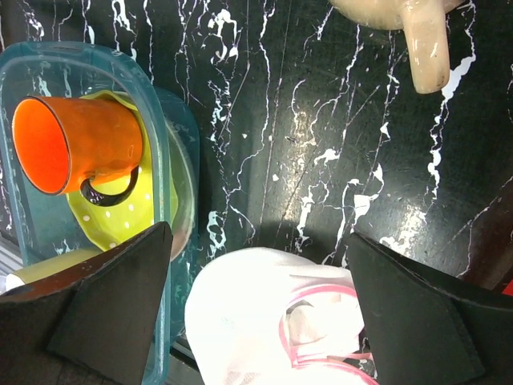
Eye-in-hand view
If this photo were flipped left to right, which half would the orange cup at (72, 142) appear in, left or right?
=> right
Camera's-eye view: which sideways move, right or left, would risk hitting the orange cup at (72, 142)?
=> left
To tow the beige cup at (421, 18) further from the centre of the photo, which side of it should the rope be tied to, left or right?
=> right
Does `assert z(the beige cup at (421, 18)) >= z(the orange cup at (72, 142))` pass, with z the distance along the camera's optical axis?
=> no
